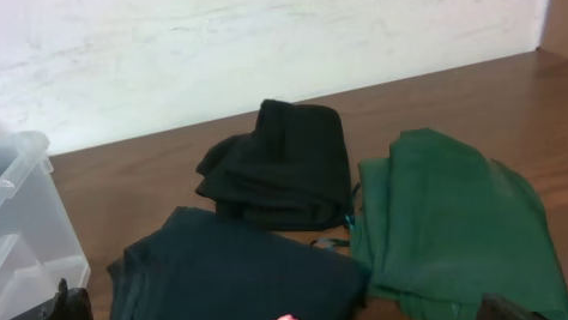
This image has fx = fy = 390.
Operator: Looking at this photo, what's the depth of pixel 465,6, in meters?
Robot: 0.613
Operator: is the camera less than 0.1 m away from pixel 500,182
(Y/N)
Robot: N
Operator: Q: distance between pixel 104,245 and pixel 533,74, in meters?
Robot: 0.619
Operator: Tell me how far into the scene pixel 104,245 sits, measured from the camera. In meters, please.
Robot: 0.394
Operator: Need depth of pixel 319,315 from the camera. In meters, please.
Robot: 0.249
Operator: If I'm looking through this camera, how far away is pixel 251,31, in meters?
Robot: 0.577
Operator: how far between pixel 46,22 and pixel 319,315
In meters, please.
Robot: 0.526
